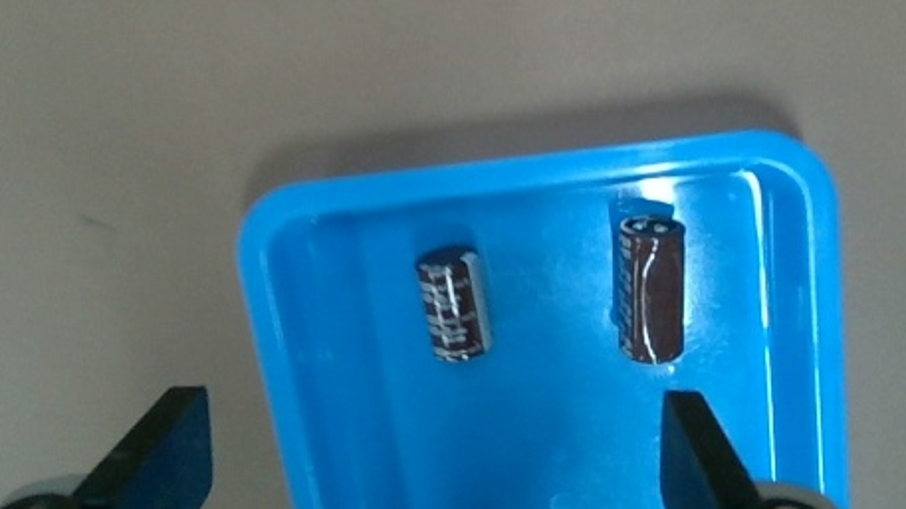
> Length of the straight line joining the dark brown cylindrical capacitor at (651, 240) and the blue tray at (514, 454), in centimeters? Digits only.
14.3
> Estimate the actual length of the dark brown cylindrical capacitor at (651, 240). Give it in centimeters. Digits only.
6.7
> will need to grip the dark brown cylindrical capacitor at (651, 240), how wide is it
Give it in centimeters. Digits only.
2.8
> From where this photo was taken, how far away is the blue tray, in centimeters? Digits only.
39.2
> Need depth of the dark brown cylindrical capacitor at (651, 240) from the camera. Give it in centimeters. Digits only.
33.5
